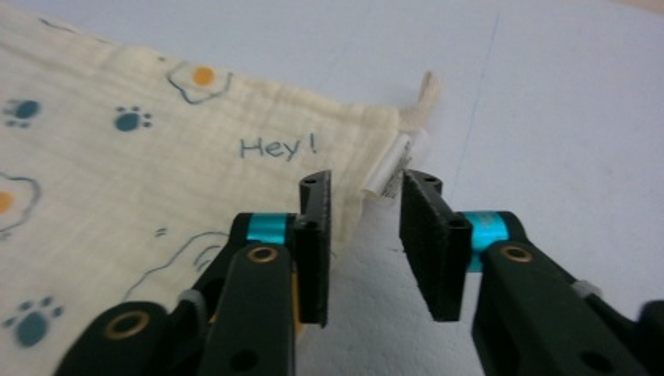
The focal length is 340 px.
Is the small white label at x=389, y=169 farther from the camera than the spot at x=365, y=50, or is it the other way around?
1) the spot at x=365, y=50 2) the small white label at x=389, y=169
1) the spot at x=365, y=50
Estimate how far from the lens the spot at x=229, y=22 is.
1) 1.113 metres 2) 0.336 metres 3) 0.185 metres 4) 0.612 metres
3) 0.185 metres
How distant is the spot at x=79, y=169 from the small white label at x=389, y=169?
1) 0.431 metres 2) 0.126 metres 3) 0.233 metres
2) 0.126 metres
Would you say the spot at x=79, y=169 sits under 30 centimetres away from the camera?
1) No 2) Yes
2) Yes
